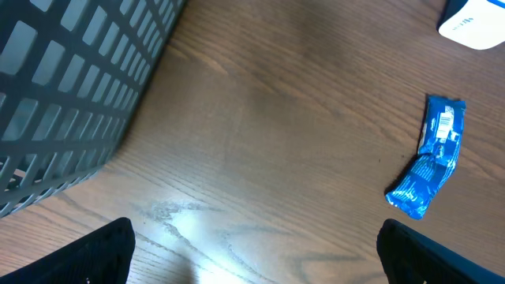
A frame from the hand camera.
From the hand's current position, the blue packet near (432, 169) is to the right.
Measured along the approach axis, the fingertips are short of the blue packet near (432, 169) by 242 mm.
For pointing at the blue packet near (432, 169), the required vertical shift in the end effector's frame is down.
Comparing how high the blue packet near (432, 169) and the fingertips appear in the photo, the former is higher.
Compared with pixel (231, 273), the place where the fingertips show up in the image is higher.
